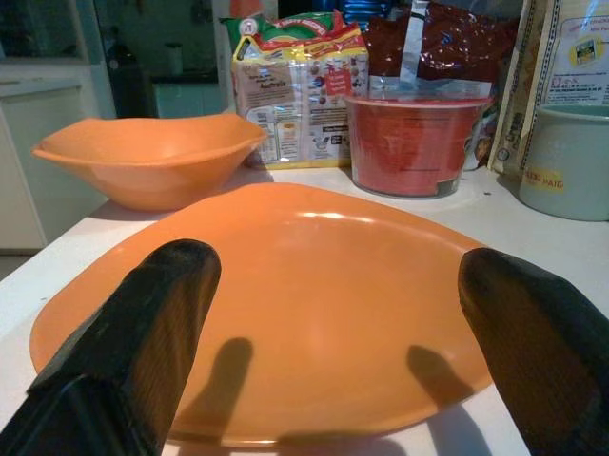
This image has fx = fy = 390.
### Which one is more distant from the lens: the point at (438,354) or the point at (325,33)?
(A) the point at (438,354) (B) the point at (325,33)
(B) the point at (325,33)

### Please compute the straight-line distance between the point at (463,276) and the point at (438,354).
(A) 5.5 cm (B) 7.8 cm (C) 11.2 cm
(B) 7.8 cm

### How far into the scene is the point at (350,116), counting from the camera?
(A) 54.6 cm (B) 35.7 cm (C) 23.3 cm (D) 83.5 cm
(B) 35.7 cm

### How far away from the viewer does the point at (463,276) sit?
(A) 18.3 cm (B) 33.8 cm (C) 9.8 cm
(C) 9.8 cm

